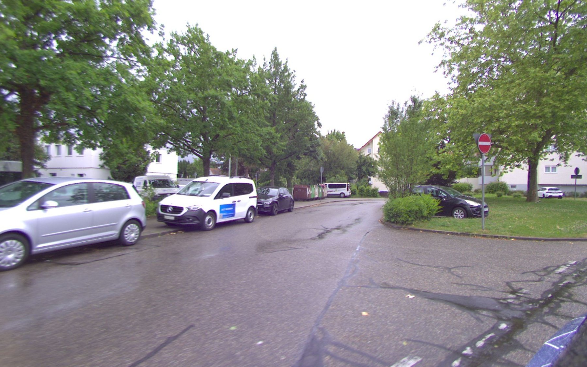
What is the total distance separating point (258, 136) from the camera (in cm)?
2355

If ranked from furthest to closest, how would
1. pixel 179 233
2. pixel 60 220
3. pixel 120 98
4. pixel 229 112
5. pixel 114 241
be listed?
pixel 229 112
pixel 120 98
pixel 179 233
pixel 114 241
pixel 60 220

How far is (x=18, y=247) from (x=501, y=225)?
1229cm

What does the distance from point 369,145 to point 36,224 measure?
2738 inches

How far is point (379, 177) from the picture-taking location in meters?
13.5

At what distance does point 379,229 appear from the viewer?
10972 millimetres

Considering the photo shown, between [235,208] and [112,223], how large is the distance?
202 inches

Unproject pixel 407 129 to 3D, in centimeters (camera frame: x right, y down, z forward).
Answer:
(452, -206, 1288)

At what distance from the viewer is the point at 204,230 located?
10.6m

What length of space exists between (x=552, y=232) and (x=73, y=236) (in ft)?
41.1

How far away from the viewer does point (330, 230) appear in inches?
420

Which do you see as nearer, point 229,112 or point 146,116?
point 146,116

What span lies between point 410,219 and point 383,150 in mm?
3295

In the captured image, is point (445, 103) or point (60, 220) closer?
point (60, 220)

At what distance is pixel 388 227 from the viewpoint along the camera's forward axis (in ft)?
37.9

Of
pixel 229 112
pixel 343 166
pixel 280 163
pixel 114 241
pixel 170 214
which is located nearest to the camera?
pixel 114 241

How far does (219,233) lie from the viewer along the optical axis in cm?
999

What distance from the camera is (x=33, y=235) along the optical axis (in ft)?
19.4

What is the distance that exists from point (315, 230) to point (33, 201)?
732 centimetres

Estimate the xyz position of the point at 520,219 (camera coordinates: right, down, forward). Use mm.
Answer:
(8377, 1285, 12016)

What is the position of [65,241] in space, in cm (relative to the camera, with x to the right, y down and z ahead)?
(-455, 110, 650)

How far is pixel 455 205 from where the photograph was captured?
548 inches

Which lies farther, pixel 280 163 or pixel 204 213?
pixel 280 163
